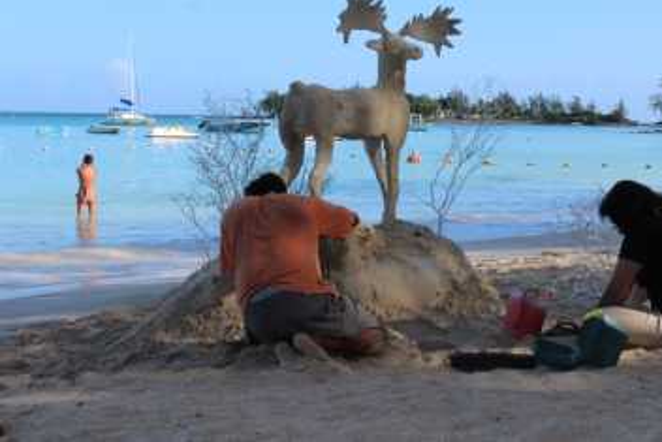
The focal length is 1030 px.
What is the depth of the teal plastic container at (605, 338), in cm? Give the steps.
Edges: (599, 315), (599, 368)
Physical span ≈ 28.3 cm
Span in pixels = 368 - 315 = 53 px
Distance from the camera = focal length · physical span / span in pixels = 1030 · 28.3 / 53 = 550.0 cm
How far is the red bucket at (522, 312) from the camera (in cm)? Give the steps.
Edges: (524, 292), (524, 337)
Physical span ≈ 28.7 cm
Span in pixels = 337 - 292 = 45 px
Distance from the camera = focal length · physical span / span in pixels = 1030 · 28.7 / 45 = 656.9 cm
